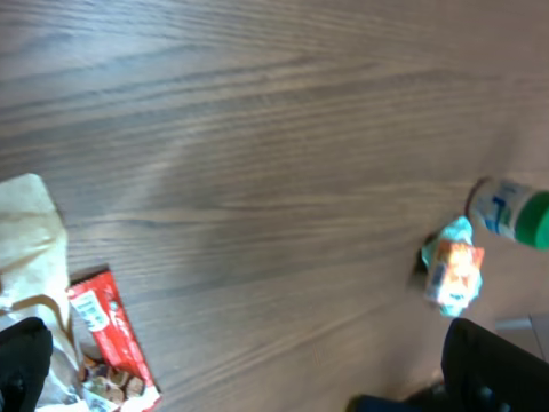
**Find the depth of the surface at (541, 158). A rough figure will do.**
56 cm.

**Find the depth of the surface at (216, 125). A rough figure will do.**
28 cm.

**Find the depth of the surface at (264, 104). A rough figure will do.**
30 cm.

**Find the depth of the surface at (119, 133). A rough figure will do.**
24 cm.

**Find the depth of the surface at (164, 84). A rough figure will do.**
25 cm.

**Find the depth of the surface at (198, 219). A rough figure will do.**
30 cm.

